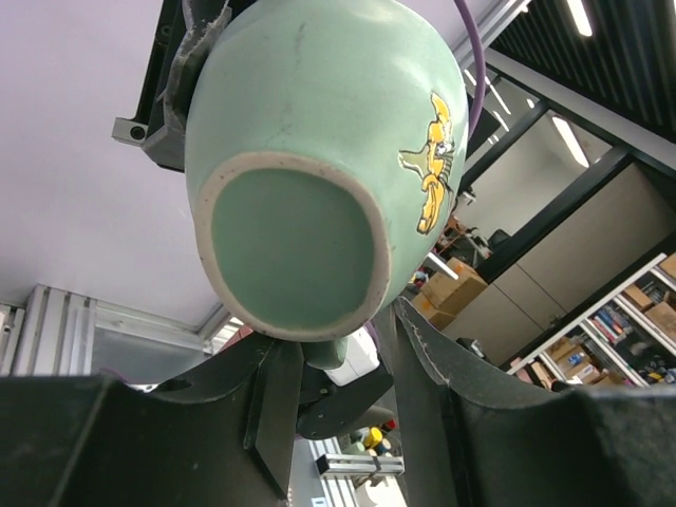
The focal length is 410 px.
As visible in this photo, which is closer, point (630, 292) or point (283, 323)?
point (283, 323)

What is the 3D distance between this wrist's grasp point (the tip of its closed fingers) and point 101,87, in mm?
495

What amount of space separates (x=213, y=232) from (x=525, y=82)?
15.904 feet

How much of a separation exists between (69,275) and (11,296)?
0.08 meters

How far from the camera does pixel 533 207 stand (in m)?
4.08

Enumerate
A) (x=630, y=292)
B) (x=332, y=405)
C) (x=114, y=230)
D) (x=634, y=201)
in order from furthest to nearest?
(x=634, y=201), (x=630, y=292), (x=114, y=230), (x=332, y=405)

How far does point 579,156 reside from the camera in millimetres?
3976

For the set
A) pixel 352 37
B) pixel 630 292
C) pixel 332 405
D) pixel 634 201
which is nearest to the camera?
pixel 352 37

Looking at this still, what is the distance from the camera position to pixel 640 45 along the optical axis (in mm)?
2893

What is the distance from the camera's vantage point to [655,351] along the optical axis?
2769mm

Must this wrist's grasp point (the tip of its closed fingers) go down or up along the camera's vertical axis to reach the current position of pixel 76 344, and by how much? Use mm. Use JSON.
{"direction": "down", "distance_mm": 118}

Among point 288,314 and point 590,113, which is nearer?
point 288,314

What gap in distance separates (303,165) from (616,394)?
5.7cm

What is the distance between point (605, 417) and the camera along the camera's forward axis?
31mm

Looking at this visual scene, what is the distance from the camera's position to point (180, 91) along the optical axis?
10.2cm

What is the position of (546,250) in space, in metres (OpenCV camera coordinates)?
(1.962, -0.031, 3.963)

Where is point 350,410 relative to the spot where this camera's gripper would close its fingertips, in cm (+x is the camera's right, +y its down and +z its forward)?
(0.6, 15.0, 29.8)

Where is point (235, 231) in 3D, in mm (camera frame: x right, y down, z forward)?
(-22, -4, 83)

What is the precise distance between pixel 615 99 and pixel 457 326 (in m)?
2.51

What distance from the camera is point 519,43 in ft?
13.45

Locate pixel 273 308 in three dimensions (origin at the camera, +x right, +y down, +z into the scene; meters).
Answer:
(-0.016, 0.012, 0.091)

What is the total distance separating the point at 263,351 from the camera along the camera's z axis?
9.4 centimetres

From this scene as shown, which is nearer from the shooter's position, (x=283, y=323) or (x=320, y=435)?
(x=283, y=323)

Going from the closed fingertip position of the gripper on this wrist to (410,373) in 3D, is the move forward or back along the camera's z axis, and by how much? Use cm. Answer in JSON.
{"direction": "back", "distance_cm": 5.2}

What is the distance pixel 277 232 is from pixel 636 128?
14.819ft

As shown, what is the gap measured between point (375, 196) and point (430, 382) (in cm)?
3.6

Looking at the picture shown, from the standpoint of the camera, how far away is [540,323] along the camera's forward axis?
399.3cm
